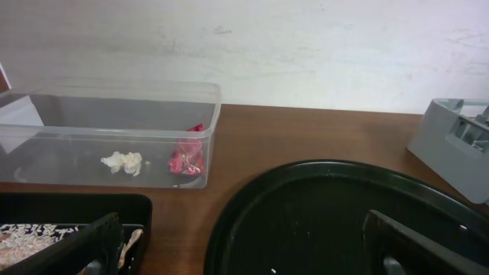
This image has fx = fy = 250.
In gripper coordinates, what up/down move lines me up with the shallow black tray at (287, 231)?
160 mm down
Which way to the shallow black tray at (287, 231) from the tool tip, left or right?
right
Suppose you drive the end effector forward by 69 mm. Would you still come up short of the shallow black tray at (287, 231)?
yes
